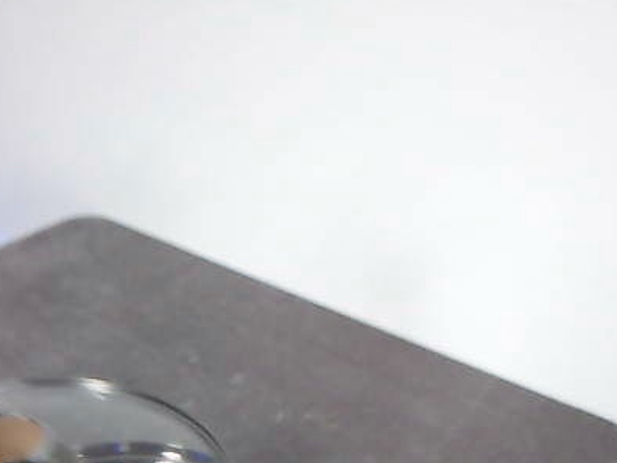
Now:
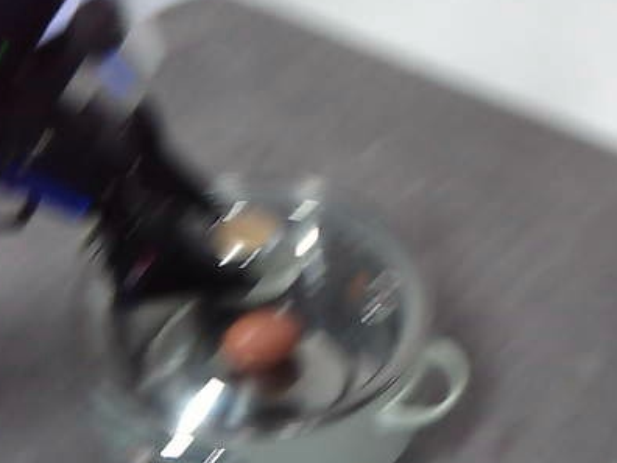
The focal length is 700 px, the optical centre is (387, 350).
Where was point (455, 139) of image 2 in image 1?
[323, 361]
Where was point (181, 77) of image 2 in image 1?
[45, 298]
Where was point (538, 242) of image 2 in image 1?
out of view
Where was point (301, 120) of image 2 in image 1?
[169, 343]
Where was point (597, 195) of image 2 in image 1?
[457, 417]
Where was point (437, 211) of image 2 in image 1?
[305, 435]
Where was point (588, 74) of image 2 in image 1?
[442, 305]
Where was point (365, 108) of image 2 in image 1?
[235, 330]
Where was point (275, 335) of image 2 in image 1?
out of view
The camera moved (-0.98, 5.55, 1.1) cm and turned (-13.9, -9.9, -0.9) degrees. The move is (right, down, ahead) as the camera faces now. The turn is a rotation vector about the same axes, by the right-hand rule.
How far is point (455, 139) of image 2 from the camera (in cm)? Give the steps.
In image 1: (323, 361)
Lens distortion: small
With the camera's turn undone = (323, 361) rotated by (13.9, 9.9, 0.9) degrees = (446, 188)
Disparity in y = 188 − 139 = 49 px
Pixels from centre = 188 − 350 = -162 px
Depth = (focal length × move down − pixels from centre × move ahead) ÷ disparity = (700 × 5.55 − (-162) × 1.1) ÷ 49 = (3885 − (-178.2)) ÷ 49 = 4063.2 ÷ 49 = 82.9 cm
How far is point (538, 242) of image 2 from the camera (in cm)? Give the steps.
In image 1: out of view, so can't triangulate
Estimated depth ≈ 73.0 cm
